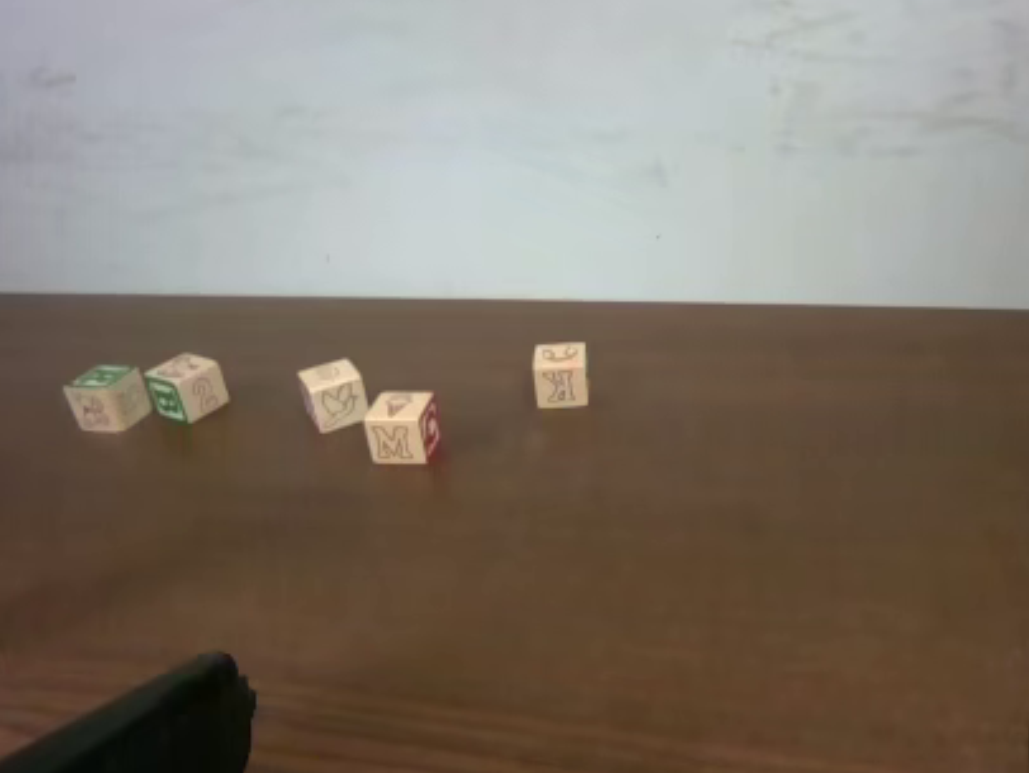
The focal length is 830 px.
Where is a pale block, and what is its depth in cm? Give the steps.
Location: (183, 378)
Opposite edges: (153, 405), (219, 372)
Apparent size = √((219 - 153)² + (405 - 372)²) = 74 px
Physical size ≈ 4.4 cm
Depth = focal length × physical size / apparent size = 830 × 4.4 / 74 = 49.4 cm
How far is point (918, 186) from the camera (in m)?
0.565
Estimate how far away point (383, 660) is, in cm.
32.7
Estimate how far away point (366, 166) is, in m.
0.613
